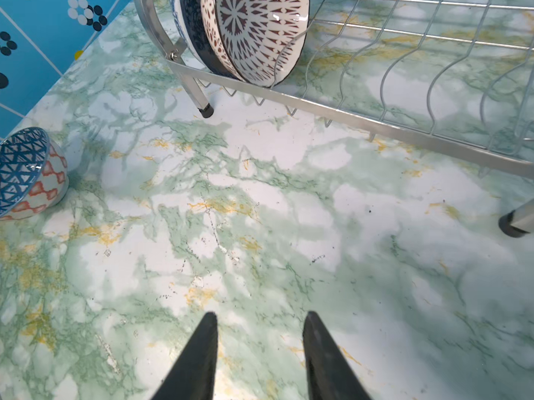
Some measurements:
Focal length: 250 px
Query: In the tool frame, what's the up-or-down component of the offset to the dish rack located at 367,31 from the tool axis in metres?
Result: Up 0.107 m
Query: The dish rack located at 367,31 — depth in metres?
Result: 0.297 m
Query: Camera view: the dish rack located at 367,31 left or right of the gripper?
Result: Right
